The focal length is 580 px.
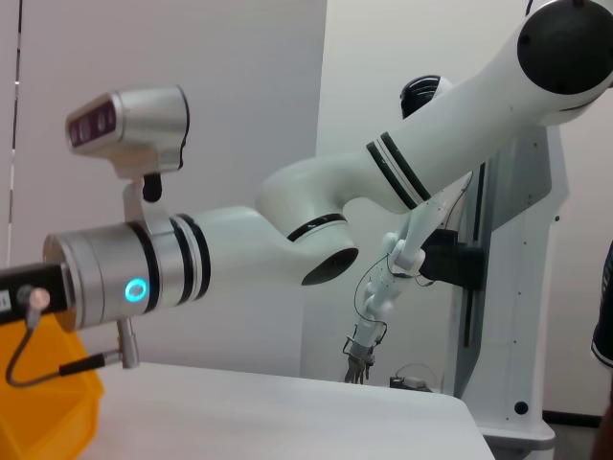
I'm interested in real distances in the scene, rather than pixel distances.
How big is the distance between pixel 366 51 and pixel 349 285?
1014mm

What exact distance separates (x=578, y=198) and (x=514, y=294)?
950 millimetres

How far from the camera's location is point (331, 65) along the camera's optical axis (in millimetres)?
2525

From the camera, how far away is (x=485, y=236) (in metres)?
1.913

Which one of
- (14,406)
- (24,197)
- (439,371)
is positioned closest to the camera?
(14,406)

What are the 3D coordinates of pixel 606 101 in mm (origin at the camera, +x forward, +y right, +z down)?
(2563, 1333, -574)

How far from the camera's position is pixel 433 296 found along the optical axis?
100.94 inches

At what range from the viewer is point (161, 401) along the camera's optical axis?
0.621 metres

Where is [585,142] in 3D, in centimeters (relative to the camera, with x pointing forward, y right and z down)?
(258.1, 125.1, -39.8)

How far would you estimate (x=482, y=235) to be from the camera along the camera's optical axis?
191.9cm

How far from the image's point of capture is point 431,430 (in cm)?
59.4

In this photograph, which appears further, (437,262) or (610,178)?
(610,178)

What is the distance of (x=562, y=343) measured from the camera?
2.667 m

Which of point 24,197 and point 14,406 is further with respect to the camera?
point 24,197

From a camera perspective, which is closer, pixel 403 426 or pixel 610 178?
pixel 403 426

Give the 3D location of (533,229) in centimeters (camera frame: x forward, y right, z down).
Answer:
(187.2, 74.4, -1.1)

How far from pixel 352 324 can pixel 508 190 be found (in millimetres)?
997

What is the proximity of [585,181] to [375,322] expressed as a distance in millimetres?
1326

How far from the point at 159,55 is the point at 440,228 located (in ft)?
4.630

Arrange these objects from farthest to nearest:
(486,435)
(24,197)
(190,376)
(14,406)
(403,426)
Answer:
(486,435) → (24,197) → (190,376) → (403,426) → (14,406)

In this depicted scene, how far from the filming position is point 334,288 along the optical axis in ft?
8.494

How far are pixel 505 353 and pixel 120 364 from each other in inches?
59.18

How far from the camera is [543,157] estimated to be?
186.1 cm
